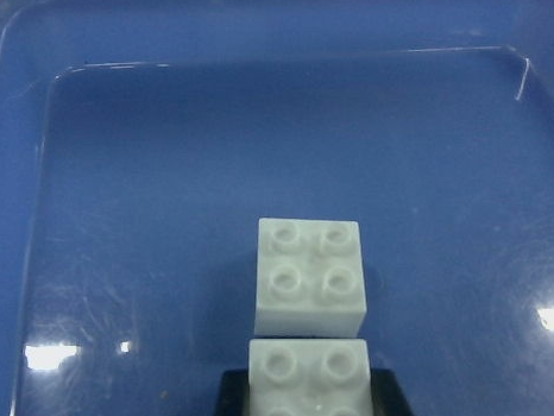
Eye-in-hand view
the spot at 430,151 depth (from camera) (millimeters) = 225
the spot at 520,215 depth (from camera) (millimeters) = 208
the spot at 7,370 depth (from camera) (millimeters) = 162
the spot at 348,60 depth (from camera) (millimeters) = 254
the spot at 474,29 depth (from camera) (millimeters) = 257
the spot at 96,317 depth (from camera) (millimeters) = 174
